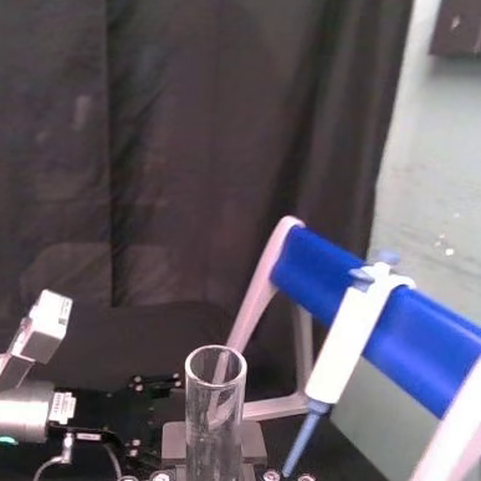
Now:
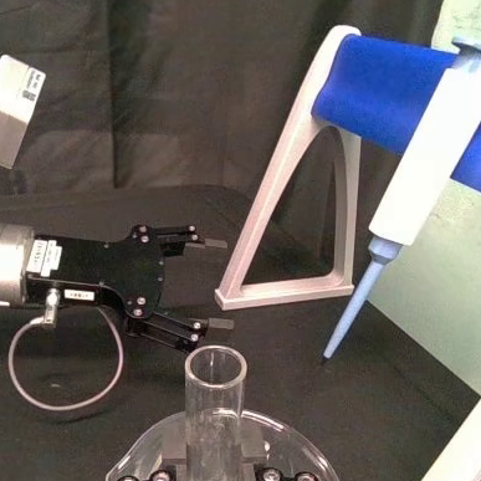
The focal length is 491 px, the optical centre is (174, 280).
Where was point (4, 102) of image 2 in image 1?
[47, 328]
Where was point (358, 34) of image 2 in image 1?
[301, 225]
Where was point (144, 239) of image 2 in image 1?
[139, 387]
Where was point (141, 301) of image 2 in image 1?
[136, 442]
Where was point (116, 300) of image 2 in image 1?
[116, 440]
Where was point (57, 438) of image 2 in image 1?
out of view
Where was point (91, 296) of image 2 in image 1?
[97, 437]
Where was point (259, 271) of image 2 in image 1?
hidden
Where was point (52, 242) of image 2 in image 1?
[68, 394]
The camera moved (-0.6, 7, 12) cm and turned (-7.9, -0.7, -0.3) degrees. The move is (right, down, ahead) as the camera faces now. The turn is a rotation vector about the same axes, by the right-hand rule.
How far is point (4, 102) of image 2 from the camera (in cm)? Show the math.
Match in image 1: (47, 328)
Lens distortion: small
Without the rotation = (47, 328) rotated by (7.9, 0.7, 0.3) degrees = (54, 259)
Disparity in y = 259 − 102 = 157 px
Pixels from centre = 259 − 280 = -21 px
Depth = (focal length × move down − pixels from centre × move ahead) ÷ disparity = (491 × 7 − (-21) × 12) ÷ 157 = (3437 − (-252)) ÷ 157 = 3689 ÷ 157 = 23.5 cm
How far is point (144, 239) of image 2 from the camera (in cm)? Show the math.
Match in image 1: (139, 387)
Lens distortion: small
Without the rotation = (139, 387) rotated by (7.9, 0.7, 0.3) degrees = (145, 318)
Disparity in y = 318 − 239 = 79 px
Pixels from centre = 318 − 280 = 38 px
Depth = (focal length × move down − pixels from centre × move ahead) ÷ disparity = (491 × 7 − 38 × 12) ÷ 79 = (3437 − 456) ÷ 79 = 2981 ÷ 79 = 37.7 cm
